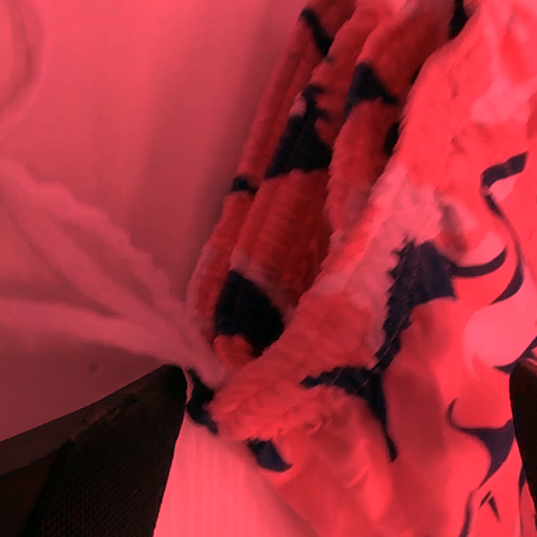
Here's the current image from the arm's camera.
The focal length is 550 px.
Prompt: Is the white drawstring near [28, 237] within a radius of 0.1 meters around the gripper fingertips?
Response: yep

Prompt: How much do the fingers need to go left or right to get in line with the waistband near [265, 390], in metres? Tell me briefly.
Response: My estimate is 0.019 meters left.

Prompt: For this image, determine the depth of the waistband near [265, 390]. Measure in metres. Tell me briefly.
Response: Roughly 0.141 meters.

